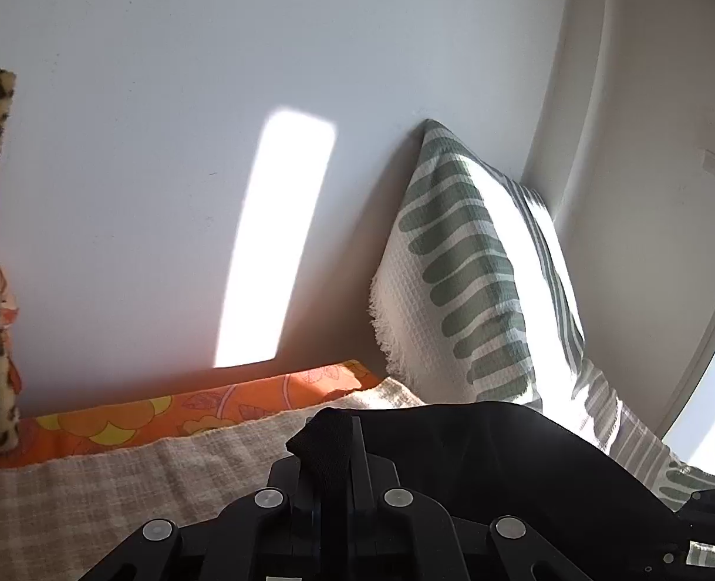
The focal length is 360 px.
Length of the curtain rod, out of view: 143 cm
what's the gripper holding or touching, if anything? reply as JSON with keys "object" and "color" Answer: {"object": "cloth", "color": "black"}
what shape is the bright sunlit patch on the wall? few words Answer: slanted, elongated four-sided strip
How far is point <302, 487> to the orange flowered sheet near <199, 407> in millimeters? Answer: Around 328 millimetres.
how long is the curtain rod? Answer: The curtain rod is 143 cm long.
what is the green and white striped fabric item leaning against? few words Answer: the wall
which one is more distant the orange flowered sheet near <199, 407> or point <498, 239> Answer: Point <498, 239>.
Which one is more in the foreground, point <504, 260> or point <105, 180>? Answer: Point <105, 180>.
